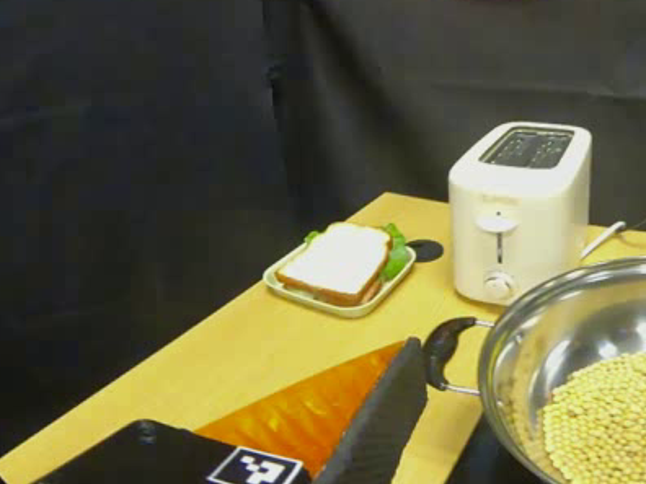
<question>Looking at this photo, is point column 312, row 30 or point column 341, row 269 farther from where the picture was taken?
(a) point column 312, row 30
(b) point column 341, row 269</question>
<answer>(a)</answer>
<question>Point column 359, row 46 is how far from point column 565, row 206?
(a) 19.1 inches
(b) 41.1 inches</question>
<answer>(a)</answer>
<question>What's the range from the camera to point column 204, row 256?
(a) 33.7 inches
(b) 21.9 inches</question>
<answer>(a)</answer>
